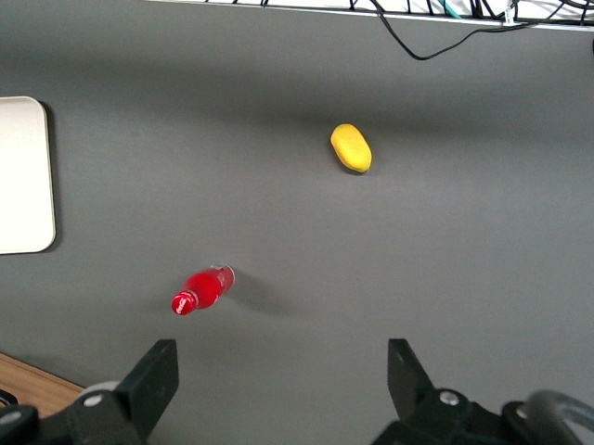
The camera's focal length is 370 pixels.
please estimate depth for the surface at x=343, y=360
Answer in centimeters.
64.7 cm
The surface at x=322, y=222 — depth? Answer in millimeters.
628 mm
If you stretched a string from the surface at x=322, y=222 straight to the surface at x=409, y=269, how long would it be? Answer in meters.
0.170 m
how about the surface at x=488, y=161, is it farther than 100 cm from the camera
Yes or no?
No
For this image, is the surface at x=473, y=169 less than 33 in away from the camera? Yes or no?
Yes
